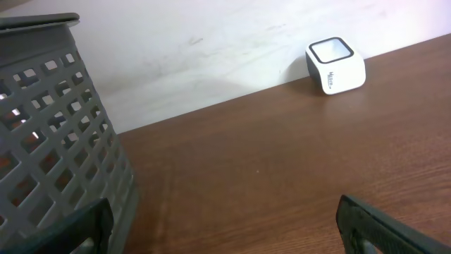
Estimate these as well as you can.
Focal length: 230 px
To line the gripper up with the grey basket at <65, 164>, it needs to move sixteen centimetres to the left.
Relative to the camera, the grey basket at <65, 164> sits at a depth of twenty-three centimetres.
